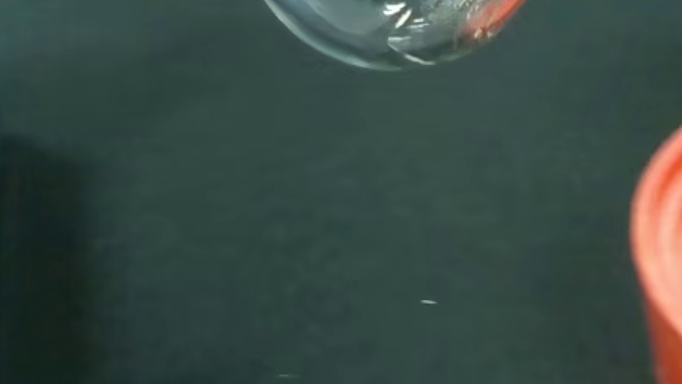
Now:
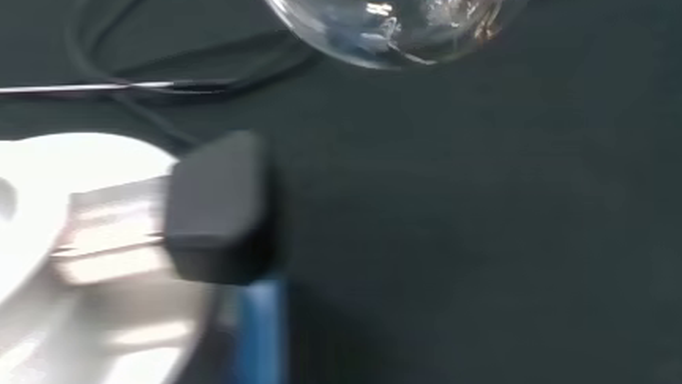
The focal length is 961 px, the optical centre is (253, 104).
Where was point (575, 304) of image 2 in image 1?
[257, 104]
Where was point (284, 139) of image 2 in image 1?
[17, 20]
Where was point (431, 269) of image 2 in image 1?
[139, 101]
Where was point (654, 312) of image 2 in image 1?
[320, 97]
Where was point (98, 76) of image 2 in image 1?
out of view
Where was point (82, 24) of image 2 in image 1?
out of view
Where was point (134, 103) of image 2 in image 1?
out of view
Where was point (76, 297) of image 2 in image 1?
out of view
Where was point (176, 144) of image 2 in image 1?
out of view
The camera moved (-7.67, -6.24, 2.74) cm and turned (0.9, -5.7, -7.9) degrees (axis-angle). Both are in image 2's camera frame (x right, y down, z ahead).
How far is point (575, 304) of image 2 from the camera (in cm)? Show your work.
In image 1: (257, 104)
Lens distortion: small
Corrected for the turn = (257, 104) rotated by (-0.9, 5.7, 7.9) degrees = (352, 126)
Disparity in x = 352 - 575 = -223 px
Pixels from centre = 352 - 253 = 99 px
Depth = (focal length · move right - pixels from centre · move ahead) / disparity = (961 · (-7.67) - 99 · 2.74) / (-223) = (-7370.87 - 271.26) / (-223) = -7642.13 / (-223) = 34.3 cm
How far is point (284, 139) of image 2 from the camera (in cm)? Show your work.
In image 1: (17, 20)
Lens distortion: small
Corrected for the turn = (17, 20) rotated by (-0.9, 5.7, 7.9) degrees = (129, 12)
Disparity in x = 129 - 284 = -155 px
Pixels from centre = 129 - 253 = -124 px
Depth = (focal length · move right - pixels from centre · move ahead) / disparity = (961 · (-7.67) - (-124) · 2.74) / (-155) = (-7370.87 - (-339.76)) / (-155) = -7031.11 / (-155) = 45.4 cm
